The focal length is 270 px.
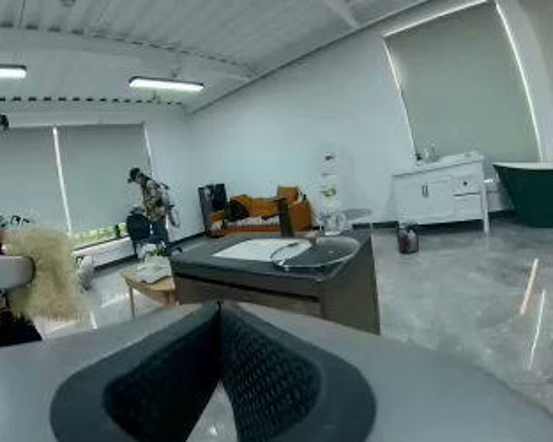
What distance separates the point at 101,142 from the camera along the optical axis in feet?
12.815

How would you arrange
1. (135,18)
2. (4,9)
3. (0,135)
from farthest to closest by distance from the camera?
(0,135) → (135,18) → (4,9)

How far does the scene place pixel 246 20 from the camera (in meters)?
2.556

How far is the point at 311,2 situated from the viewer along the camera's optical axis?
8.139ft

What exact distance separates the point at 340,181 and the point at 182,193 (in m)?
3.037

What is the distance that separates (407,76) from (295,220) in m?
2.458

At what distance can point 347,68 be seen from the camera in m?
3.395

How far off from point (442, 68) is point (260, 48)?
8.120 ft

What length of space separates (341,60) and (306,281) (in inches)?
144.26

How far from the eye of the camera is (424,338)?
4.792ft

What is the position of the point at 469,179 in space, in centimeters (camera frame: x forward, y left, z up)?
(256.2, -202.1, 35.8)

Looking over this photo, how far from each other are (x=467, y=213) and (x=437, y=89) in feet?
5.090

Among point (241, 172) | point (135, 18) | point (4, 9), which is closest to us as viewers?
point (4, 9)

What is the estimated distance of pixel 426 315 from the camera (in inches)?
65.47

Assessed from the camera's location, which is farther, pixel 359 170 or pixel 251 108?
pixel 251 108

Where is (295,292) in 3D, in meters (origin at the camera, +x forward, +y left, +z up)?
(0.817, -0.061, -0.215)

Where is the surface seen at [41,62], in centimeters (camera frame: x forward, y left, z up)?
(200.0, 270.2, 178.4)

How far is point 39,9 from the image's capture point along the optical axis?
1.256m

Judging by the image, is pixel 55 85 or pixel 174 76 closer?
pixel 55 85

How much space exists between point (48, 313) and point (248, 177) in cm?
471.3

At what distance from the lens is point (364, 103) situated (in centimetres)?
342.9

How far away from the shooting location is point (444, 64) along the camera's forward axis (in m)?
2.800

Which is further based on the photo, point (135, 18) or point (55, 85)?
point (55, 85)
